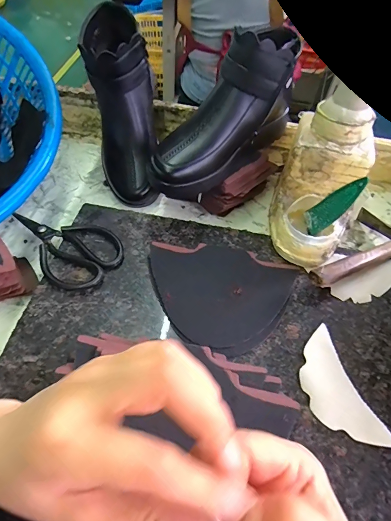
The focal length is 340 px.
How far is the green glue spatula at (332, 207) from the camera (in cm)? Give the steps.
Endpoints: (306, 227), (368, 178)
True size ~ 9.5 cm
Apparent size = sqrt((368 - 306)**2 + (227 - 178)**2) = 79 px
Depth = focal length * true size / apparent size = 340 * 9.5 / 79 = 40.9 cm
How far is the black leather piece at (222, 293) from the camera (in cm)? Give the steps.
Endpoints: (150, 276), (297, 276)
True size ~ 18.3 cm
Apparent size = 297 - 150 = 147 px
Depth = focal length * true size / apparent size = 340 * 18.3 / 147 = 42.3 cm
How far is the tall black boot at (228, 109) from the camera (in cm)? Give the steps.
Endpoints: (293, 30), (179, 199)
True size ~ 26.5 cm
Apparent size = sqrt((293 - 179)**2 + (199 - 30)**2) = 204 px
Depth = focal length * true size / apparent size = 340 * 26.5 / 204 = 44.2 cm
